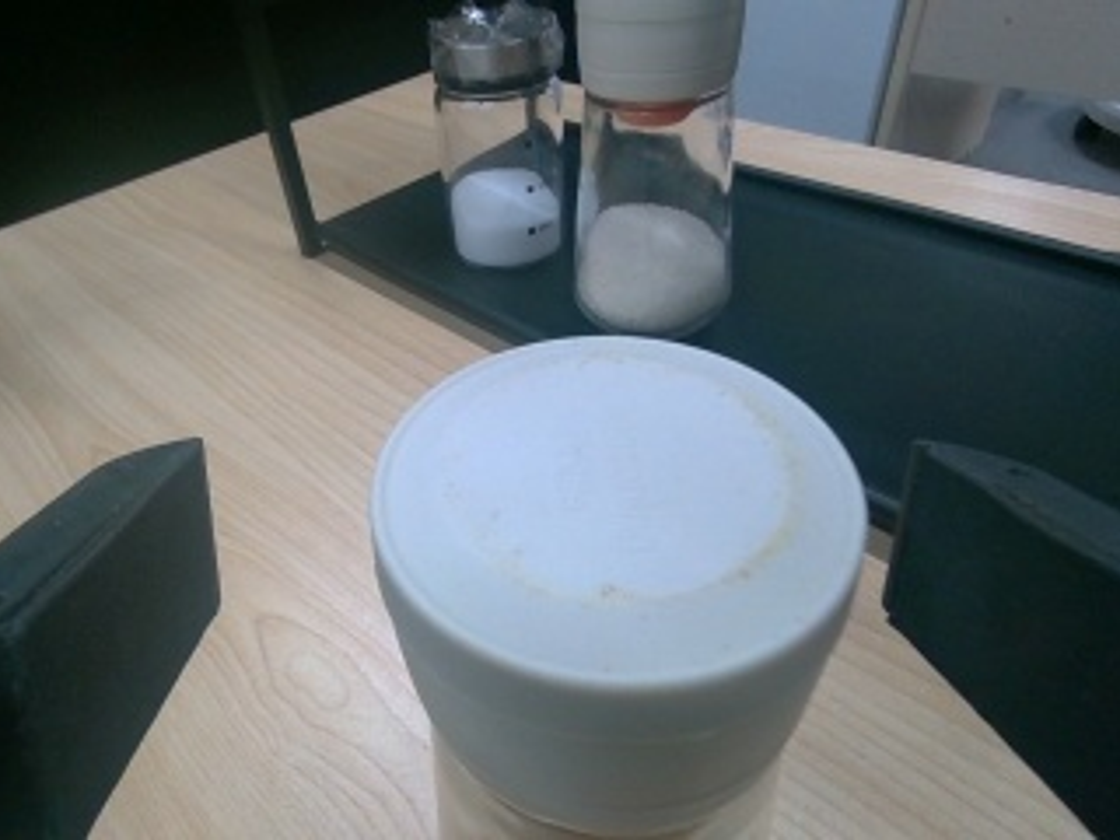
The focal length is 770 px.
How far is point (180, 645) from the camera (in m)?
0.088
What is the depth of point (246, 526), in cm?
31.8
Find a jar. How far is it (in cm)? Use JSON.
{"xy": [495, 43], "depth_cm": 34.8}
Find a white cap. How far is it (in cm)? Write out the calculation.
Position in the image: (621, 498)
Endpoints: (371, 500), (829, 653)
Size in the image = √((829 - 371)² + (653 - 500)²) = 483 px
True size ≈ 6.1 cm
Distance from the camera = focal length · true size / size in the image = 770 · 6.1 / 483 = 9.7 cm
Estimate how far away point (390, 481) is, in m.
0.109
